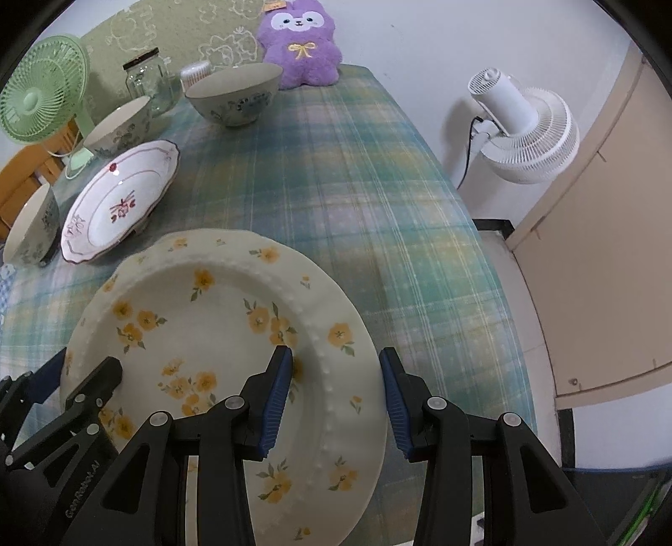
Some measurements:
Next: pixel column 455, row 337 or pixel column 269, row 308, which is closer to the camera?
pixel column 269, row 308
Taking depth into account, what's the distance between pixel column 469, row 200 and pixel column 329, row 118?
874 mm
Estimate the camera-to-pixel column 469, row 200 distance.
933 mm
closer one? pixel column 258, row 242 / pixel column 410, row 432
pixel column 410, row 432
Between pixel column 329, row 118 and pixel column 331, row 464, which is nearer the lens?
pixel column 331, row 464
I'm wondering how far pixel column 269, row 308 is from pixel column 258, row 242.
40 mm
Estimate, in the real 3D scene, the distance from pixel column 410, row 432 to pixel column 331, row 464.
41 mm
